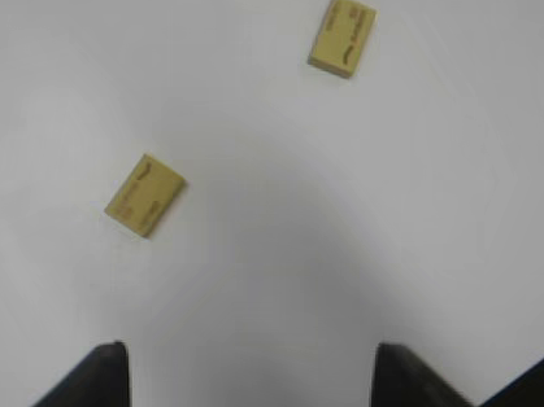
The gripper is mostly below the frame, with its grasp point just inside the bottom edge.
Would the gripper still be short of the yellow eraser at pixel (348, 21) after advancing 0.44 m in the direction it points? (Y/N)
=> N
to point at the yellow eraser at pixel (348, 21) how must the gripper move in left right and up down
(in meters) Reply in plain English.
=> Shift it 0.050 m right and 0.050 m up.
